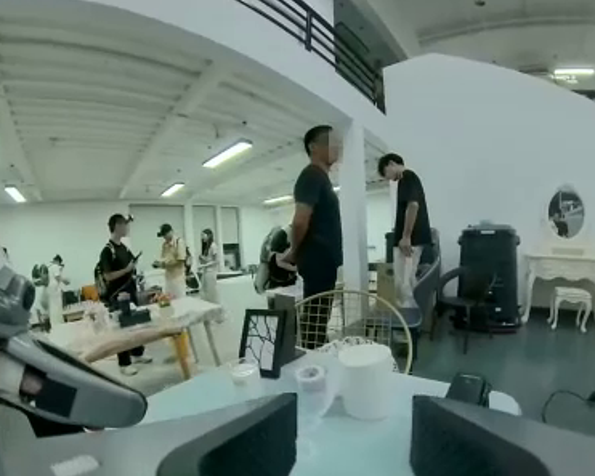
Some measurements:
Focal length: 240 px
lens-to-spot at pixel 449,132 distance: 2.54 m
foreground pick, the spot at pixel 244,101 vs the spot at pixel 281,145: the spot at pixel 244,101
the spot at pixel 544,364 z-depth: 0.95 m
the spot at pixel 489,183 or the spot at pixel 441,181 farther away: the spot at pixel 441,181
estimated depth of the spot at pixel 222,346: 2.46 m
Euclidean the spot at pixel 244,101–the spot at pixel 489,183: 2.93 m
